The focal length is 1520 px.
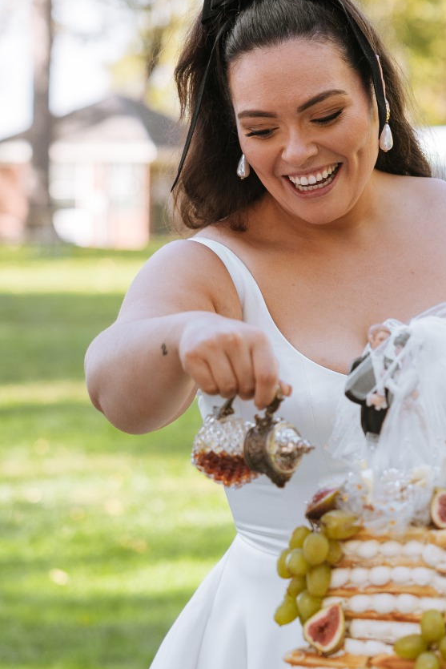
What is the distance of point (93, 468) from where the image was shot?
1094 cm

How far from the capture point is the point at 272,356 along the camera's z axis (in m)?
1.89

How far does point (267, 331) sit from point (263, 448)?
0.76 metres

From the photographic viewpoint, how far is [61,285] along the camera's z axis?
21999mm

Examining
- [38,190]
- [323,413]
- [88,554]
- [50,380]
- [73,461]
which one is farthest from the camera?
[38,190]

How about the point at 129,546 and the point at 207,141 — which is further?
the point at 129,546

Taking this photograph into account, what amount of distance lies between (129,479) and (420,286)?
7.96 meters

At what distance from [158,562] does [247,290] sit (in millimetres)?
5901

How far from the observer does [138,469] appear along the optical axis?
11.0m

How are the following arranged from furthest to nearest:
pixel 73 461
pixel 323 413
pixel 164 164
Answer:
pixel 73 461 → pixel 164 164 → pixel 323 413

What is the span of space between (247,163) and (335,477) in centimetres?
89

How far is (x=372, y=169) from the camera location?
111 inches

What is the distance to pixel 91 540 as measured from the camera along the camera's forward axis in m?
9.01

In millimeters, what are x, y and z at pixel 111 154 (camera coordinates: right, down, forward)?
(-3817, -6167, 52513)

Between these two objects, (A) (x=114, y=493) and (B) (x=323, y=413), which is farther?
(A) (x=114, y=493)

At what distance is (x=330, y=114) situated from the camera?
258cm

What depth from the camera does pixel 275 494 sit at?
2796 mm

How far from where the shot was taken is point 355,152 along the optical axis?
104 inches

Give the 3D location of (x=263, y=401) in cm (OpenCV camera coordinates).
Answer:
(5, 8, 188)

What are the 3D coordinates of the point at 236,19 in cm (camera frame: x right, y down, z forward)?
(2, -56, 275)

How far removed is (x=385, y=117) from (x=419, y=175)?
29 cm

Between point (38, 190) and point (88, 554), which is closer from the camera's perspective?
point (88, 554)

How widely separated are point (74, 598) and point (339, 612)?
6.10m
